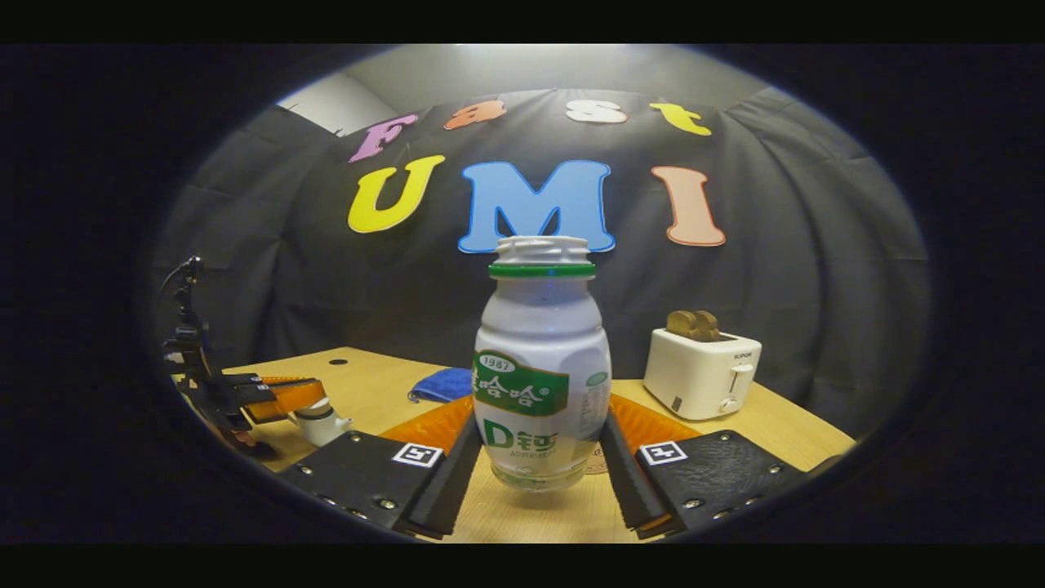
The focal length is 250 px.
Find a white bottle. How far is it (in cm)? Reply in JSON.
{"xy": [542, 376], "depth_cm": 8.5}
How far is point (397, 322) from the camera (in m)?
0.62
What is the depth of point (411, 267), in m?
0.58
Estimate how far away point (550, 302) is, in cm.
8.8
